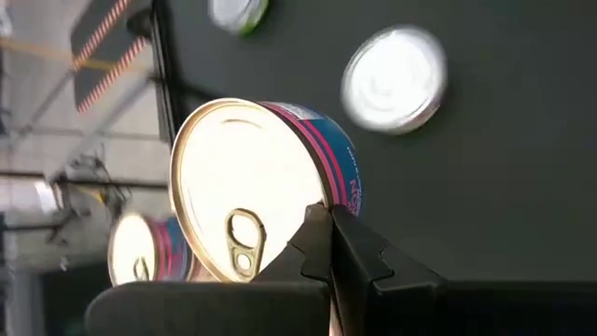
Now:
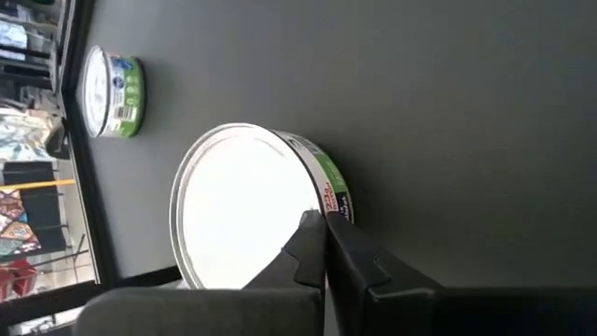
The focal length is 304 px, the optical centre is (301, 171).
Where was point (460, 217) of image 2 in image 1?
[485, 112]
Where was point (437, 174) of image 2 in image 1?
[481, 93]
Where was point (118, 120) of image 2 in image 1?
[247, 19]
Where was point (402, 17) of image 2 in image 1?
[489, 21]
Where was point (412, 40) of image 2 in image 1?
[490, 33]
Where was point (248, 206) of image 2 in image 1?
[383, 87]
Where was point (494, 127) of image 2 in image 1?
[512, 78]
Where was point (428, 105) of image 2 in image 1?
[487, 64]
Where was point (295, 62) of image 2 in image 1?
[420, 23]
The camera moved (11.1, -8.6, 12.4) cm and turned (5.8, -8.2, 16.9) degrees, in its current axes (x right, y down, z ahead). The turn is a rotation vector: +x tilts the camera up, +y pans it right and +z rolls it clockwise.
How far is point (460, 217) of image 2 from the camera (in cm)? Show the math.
Same point in image 1: (485, 112)
Lens distortion: small
With the camera's turn undone = (485, 112) rotated by (-5.8, 8.2, -16.9) degrees = (521, 78)
Shift in y = 78 - 217 = -139 px
Pixels from centre = 78 - 171 = -93 px
Depth = (focal length · move down - pixels from centre · move ahead) / shift = (304 · (-8.6) - (-93) · 12.4) / (-139) = (-2614.4 - (-1153.2)) / (-139) = -1461.2 / (-139) = 10.5 cm
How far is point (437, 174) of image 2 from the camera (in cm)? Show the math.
Same point in image 1: (481, 93)
Lens distortion: small
With the camera's turn undone = (481, 93) rotated by (-5.8, 8.2, -16.9) degrees = (509, 61)
Shift in y = 61 - 174 = -113 px
Pixels from centre = 61 - 171 = -110 px
Depth = (focal length · move down - pixels from centre · move ahead) / shift = (304 · (-8.6) - (-110) · 12.4) / (-113) = (-2614.4 - (-1364)) / (-113) = -1250.4 / (-113) = 11.1 cm
